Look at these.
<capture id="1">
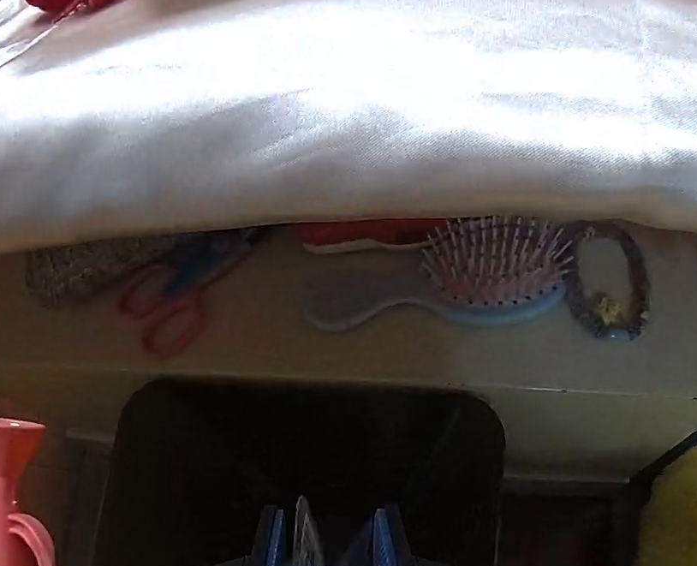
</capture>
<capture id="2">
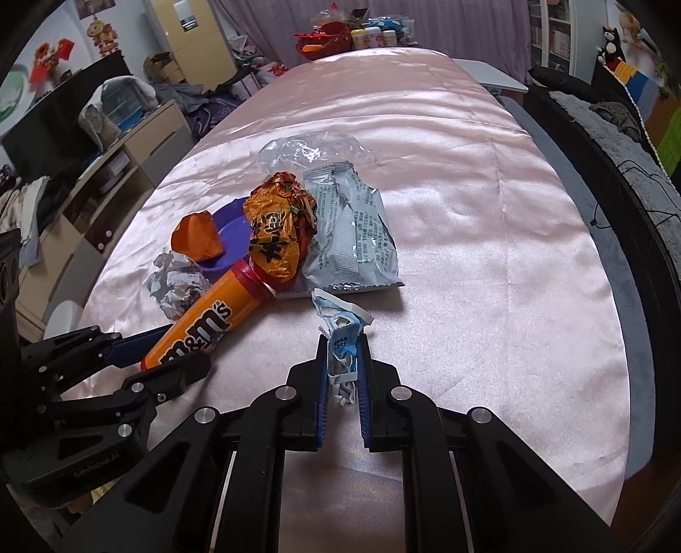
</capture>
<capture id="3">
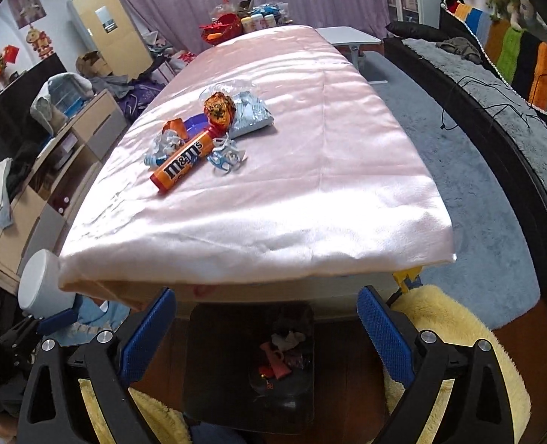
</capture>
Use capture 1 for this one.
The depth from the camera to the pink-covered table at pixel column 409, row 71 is 107 mm.
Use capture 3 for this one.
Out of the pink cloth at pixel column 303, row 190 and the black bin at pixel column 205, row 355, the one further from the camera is the black bin.
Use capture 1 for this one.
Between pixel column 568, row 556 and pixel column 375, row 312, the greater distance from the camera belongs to pixel column 568, row 556.
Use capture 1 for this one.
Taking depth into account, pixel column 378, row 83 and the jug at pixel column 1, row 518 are 146 mm apart.
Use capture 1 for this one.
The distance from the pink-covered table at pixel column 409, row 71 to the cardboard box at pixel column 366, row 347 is 160 mm.
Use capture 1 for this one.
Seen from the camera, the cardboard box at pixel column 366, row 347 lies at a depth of 247 mm.
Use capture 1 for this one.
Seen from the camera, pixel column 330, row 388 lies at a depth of 245 mm.
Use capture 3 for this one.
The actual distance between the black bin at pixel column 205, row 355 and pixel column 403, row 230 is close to 321 mm.
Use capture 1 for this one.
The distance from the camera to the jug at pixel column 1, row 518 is 112 mm.
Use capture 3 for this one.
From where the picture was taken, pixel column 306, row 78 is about 343 mm away.
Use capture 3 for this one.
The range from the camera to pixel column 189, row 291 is 352 mm.
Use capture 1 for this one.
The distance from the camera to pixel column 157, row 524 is 219 mm.
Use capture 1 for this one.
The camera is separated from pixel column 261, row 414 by 243 mm.
